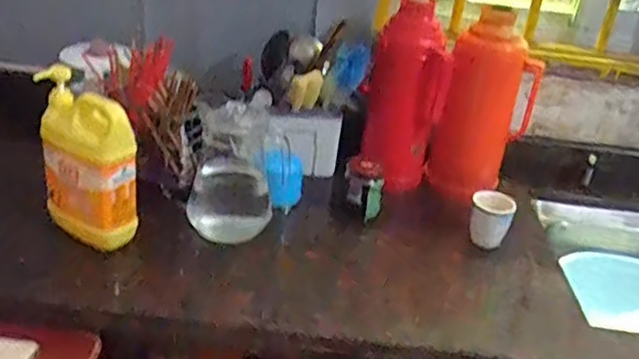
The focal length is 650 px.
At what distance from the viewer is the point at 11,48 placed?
4.421ft

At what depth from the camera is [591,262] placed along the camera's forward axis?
4.292 feet

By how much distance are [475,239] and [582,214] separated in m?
0.359

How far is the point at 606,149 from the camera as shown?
1294 millimetres

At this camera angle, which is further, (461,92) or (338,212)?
(461,92)

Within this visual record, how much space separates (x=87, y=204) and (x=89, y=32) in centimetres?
54.7

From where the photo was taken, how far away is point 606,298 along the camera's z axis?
130.2 cm

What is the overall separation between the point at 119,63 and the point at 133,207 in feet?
0.805

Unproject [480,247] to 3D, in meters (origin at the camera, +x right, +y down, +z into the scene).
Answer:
(0.267, 0.113, 1.077)

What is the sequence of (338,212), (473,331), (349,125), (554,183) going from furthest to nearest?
(554,183)
(349,125)
(338,212)
(473,331)

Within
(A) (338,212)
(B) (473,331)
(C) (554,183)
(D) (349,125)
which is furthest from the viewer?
(C) (554,183)

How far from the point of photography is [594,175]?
4.407 feet

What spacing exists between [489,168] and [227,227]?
22.17 inches

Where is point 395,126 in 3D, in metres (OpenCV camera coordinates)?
(0.140, -0.096, 1.189)

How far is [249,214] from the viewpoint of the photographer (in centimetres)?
101.3

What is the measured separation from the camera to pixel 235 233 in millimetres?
1002

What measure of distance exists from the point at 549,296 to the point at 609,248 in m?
0.387

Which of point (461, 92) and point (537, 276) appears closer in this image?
point (537, 276)

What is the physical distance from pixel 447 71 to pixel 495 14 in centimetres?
11.8

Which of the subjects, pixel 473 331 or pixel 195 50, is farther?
pixel 195 50

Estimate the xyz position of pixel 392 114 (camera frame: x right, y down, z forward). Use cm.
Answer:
(13.1, -11.8, 116.8)

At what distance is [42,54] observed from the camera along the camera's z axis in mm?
1353

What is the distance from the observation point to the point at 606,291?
130.1 cm
